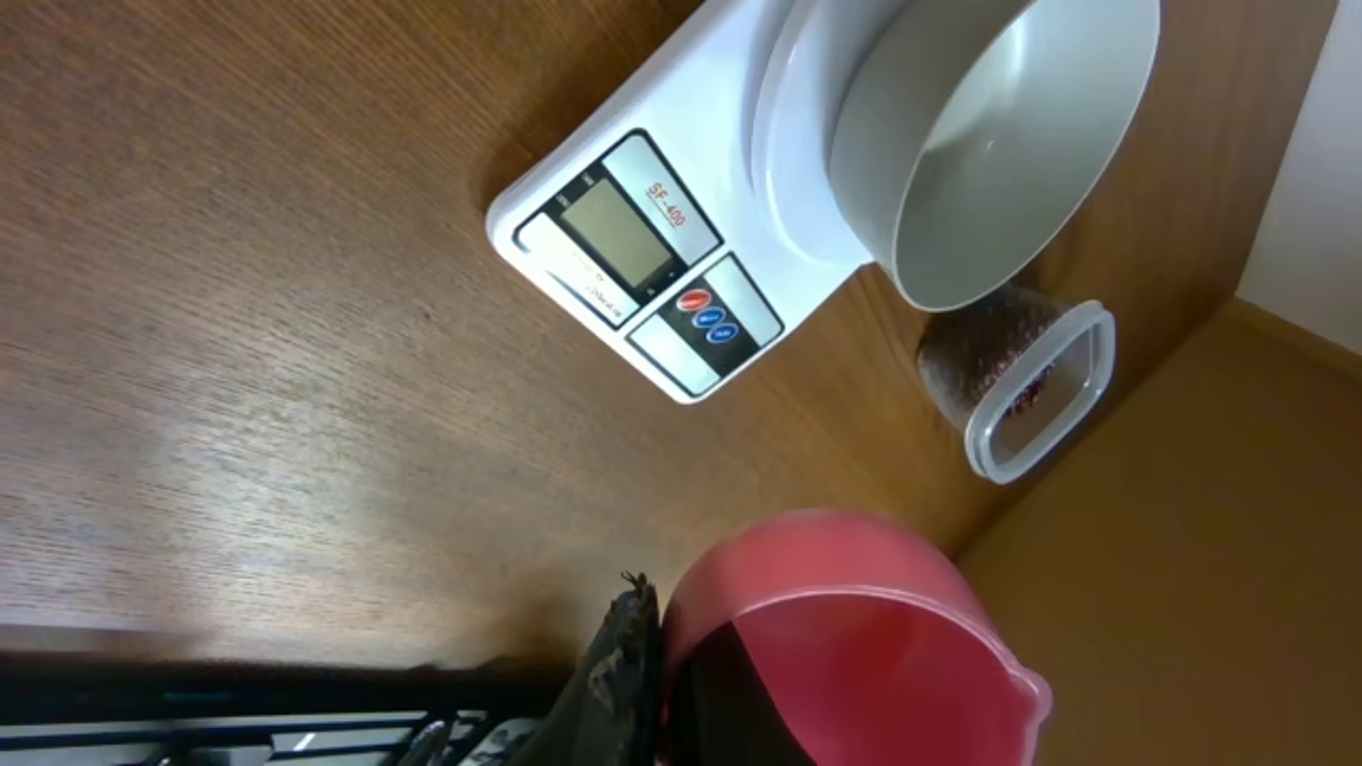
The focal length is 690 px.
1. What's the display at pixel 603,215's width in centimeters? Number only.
2.0
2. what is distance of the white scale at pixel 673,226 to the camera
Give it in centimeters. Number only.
25.6
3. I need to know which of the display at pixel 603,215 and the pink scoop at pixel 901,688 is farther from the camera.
display
